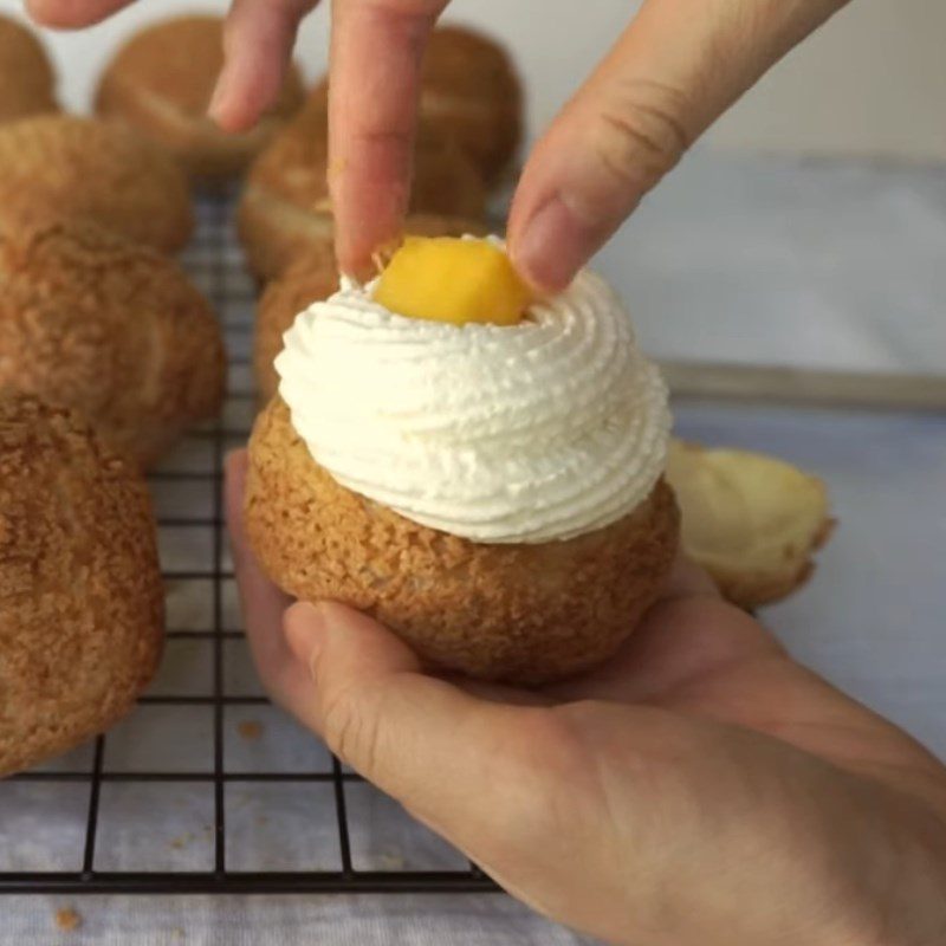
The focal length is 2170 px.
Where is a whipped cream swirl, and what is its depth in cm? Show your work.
Position in the image: (481, 413)
Edges: (279, 388), (666, 438)
Size in pixels = √((666 − 279)² + (438 − 388)²) = 390 px
Actual size ≈ 6.6 cm
Distance from the camera = focal length × actual size ÷ size in pixels = 2170 × 6.6 ÷ 390 = 36.7 cm
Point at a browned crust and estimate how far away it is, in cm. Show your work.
Position in the image: (452, 570)
Edges: (246, 513), (640, 616)
Size in pixels = √((640 − 246)² + (616 − 513)²) = 407 px
Actual size ≈ 7.1 cm
Distance from the camera = focal length × actual size ÷ size in pixels = 2170 × 7.1 ÷ 407 = 37.9 cm
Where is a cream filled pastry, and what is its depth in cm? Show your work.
Position in the image: (471, 468)
Edges: (276, 362), (662, 578)
Size in pixels = √((662 − 276)² + (578 − 362)²) = 442 px
Actual size ≈ 7.6 cm
Distance from the camera = focal length × actual size ÷ size in pixels = 2170 × 7.6 ÷ 442 = 37.3 cm
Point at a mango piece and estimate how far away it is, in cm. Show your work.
Position in the image: (453, 282)
Edges: (381, 274), (529, 291)
Size in pixels = √((529 − 381)² + (291 − 274)²) = 149 px
Actual size ≈ 2.5 cm
Distance from the camera = focal length × actual size ÷ size in pixels = 2170 × 2.5 ÷ 149 = 36.4 cm
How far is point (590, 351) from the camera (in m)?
0.37
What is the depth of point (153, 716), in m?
0.41
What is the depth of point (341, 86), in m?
0.40
